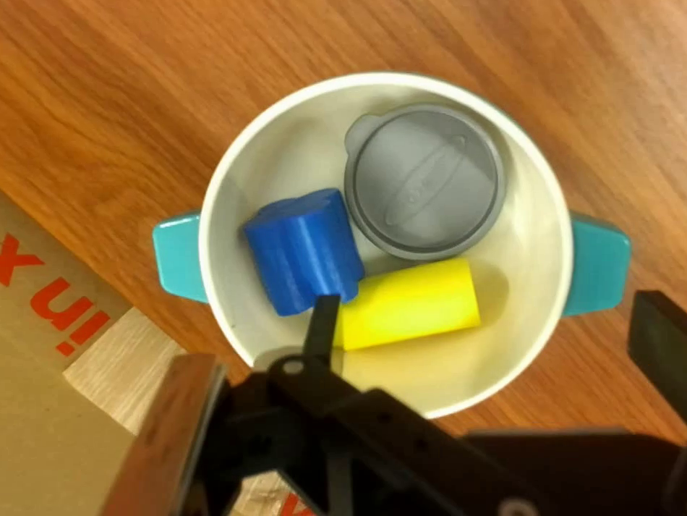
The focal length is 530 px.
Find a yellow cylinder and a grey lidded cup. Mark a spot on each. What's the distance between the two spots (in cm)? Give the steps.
Yellow cylinder: at (411, 302), depth ≈ 21.2 cm
Grey lidded cup: at (426, 184), depth ≈ 21.9 cm
Difference across the image ≈ 4.9 cm
Depth difference = 21.9 - 21.2 = 0.7 cm
Distance = sqrt(difference across the image^2 + depth difference^2) = sqrt(4.9^2 + 0.7^2) = 4.9 cm
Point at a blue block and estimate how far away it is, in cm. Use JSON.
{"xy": [303, 249], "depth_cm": 20.0}
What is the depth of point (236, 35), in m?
0.215
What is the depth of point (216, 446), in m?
0.102
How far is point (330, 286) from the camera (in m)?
0.206
